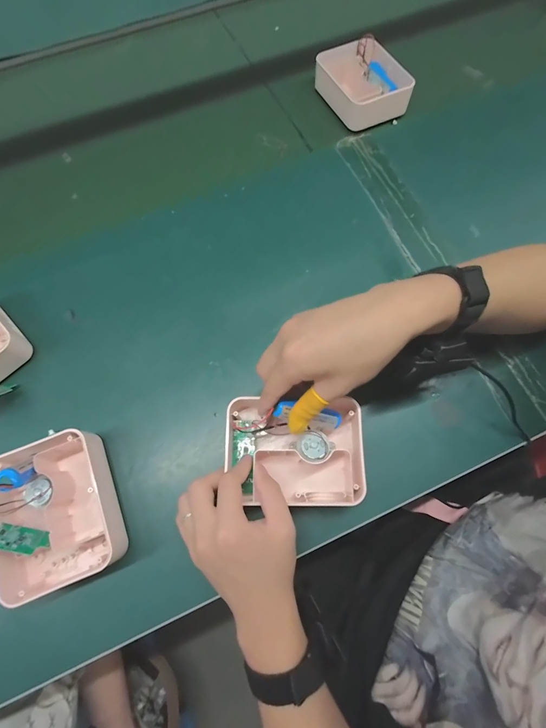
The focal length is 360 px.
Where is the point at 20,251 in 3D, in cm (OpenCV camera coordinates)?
(-31.9, -14.2, 45.5)

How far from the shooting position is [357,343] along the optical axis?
27.1 centimetres

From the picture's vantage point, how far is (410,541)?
45.9cm

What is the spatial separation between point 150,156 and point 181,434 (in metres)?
0.380

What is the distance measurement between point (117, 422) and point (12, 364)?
0.130m

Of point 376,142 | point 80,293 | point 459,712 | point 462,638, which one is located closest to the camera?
point 459,712

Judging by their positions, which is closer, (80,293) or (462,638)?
(462,638)

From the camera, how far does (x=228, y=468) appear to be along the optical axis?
0.327 m

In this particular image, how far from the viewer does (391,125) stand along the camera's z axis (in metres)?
0.518

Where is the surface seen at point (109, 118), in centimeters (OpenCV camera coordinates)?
(-23.8, -35.6, 52.4)

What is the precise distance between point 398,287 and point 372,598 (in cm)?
38.2

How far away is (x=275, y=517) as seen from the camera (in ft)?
1.004

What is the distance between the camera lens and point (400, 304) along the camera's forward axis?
0.282m

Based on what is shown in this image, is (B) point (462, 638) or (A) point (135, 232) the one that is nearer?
(B) point (462, 638)

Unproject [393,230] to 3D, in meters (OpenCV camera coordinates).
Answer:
(0.151, -0.168, 0.453)

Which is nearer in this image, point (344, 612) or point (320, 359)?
point (320, 359)

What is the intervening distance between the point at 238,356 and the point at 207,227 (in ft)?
0.579

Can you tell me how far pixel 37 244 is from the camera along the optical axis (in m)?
0.459

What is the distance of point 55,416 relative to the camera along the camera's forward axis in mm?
383

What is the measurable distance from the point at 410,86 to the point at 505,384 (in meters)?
0.417

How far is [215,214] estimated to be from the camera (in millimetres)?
463

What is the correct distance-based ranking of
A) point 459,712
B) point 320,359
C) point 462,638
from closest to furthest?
point 320,359 → point 459,712 → point 462,638

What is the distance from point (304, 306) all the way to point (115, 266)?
237 mm
